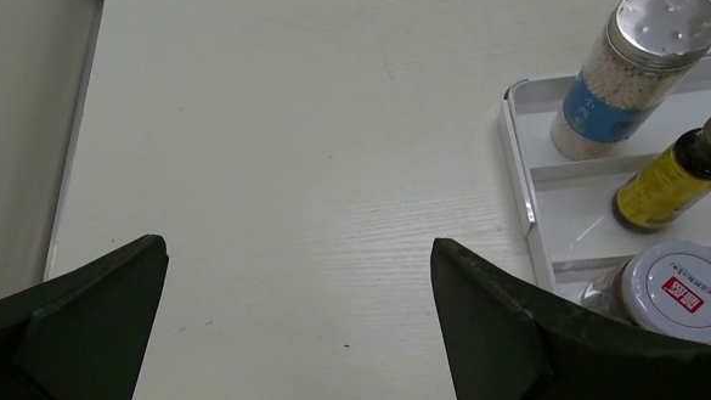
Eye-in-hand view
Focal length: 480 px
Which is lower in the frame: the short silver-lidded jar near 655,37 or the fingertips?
the fingertips
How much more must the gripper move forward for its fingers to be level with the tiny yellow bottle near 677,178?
12.4 centimeters
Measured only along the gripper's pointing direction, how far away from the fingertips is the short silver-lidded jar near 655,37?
17.6 centimeters
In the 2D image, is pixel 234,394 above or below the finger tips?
below
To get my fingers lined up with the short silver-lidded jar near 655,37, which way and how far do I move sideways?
right by 21.3 centimeters
